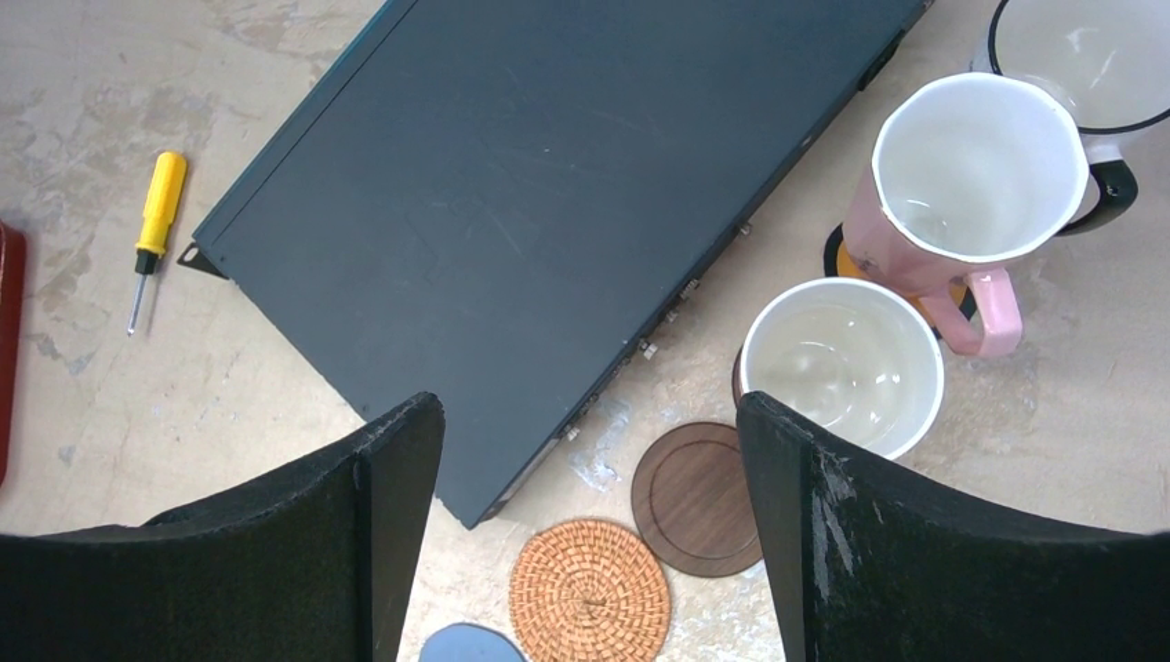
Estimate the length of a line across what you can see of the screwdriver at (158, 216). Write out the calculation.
Physical size ≈ 14.7 cm
Opposite edges: (129, 334), (174, 152)
Apparent size = sqrt((174 - 129)^2 + (334 - 152)^2) = 187 px
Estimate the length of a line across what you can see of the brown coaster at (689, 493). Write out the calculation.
Physical size ≈ 8.7 cm
Opposite edges: (675, 429), (706, 576)
Apparent size = sqrt((706 - 675)^2 + (576 - 429)^2) = 150 px
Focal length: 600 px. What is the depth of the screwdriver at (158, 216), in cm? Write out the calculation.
Distance from the camera = focal length * physical size / apparent size = 600 * 14.7 / 187 = 47.2 cm
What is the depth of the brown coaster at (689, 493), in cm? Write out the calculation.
Distance from the camera = focal length * physical size / apparent size = 600 * 8.7 / 150 = 34.8 cm
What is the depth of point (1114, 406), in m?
0.324
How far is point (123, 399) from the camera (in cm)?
45.7
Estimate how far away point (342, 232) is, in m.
0.389
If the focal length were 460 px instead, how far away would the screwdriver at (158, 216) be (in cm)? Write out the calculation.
Distance from the camera = focal length * physical size / apparent size = 460 * 14.7 / 187 = 36.2 cm
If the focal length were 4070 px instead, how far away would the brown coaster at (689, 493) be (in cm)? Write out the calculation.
Distance from the camera = focal length * physical size / apparent size = 4070 * 8.7 / 150 = 236.1 cm
